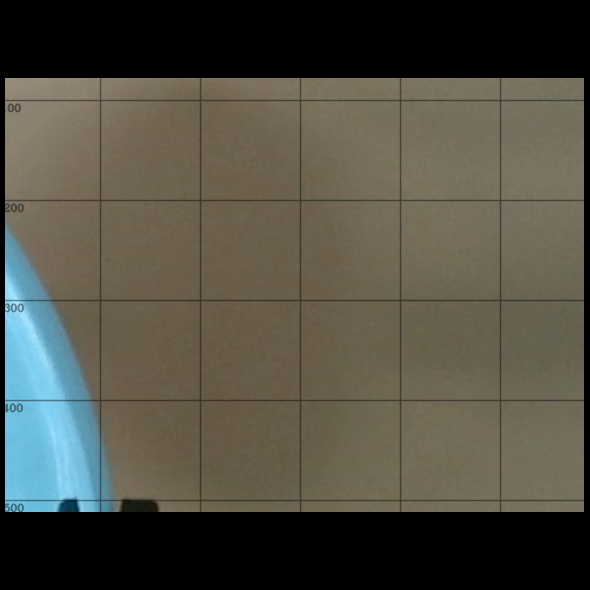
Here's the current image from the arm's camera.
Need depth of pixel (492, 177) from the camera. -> Around 32.5 centimeters.
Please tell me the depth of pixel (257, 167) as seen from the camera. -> Around 32.9 centimeters.
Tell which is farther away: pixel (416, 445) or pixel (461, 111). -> Pixel (416, 445).
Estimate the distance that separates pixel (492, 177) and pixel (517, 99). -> Around 3.1 centimeters.
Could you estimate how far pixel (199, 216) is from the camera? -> Around 33.8 centimeters.
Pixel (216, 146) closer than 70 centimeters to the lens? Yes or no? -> Yes.
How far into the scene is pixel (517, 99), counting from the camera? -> Around 31.4 centimeters.
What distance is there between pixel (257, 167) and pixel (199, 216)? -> Around 3.3 centimeters.
